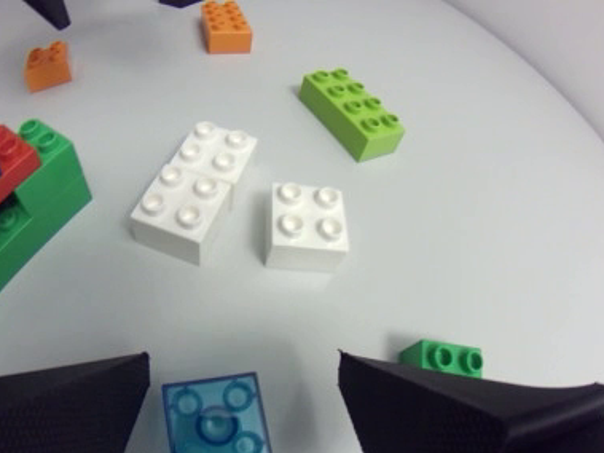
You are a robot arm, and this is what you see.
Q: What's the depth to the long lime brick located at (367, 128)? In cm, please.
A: 17.7 cm
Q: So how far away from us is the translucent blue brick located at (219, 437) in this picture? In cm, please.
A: 10.4 cm
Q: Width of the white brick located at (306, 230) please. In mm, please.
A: 31 mm
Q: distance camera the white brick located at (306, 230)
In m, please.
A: 0.142 m
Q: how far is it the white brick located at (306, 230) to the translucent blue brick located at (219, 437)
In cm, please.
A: 8.4 cm
